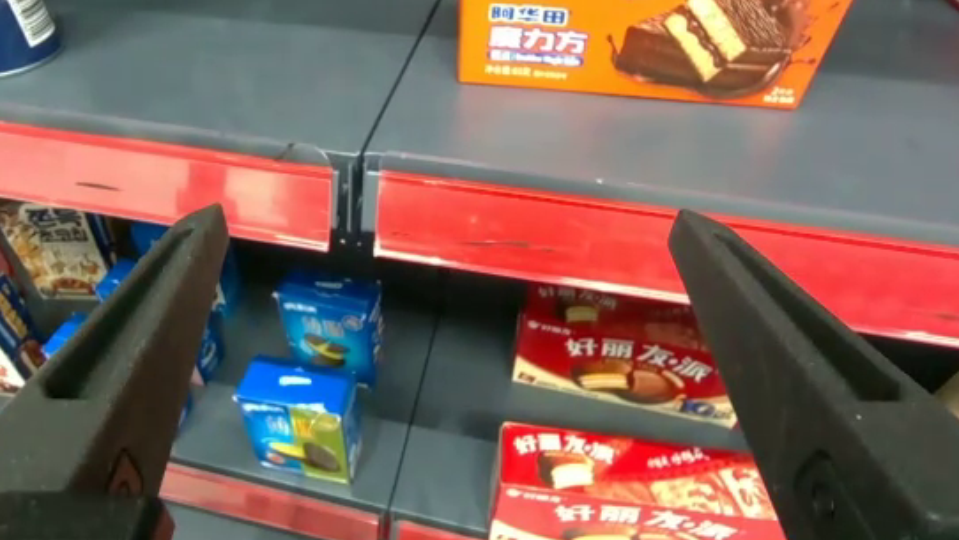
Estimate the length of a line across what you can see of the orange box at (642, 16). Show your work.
Actual span ≈ 18.8 cm
Edges: (462, 16), (843, 16)
Span in the image = 843 − 462 = 381 px
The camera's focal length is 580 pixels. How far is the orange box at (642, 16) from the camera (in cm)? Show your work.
Depth = focal length × actual span / span in the image = 580 × 18.8 / 381 = 28.6 cm
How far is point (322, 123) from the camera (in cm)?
29.6
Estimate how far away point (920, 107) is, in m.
0.319
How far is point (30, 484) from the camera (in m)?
0.064
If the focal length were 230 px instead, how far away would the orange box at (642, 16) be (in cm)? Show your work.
Depth = focal length × actual span / span in the image = 230 × 18.8 / 381 = 11.3 cm
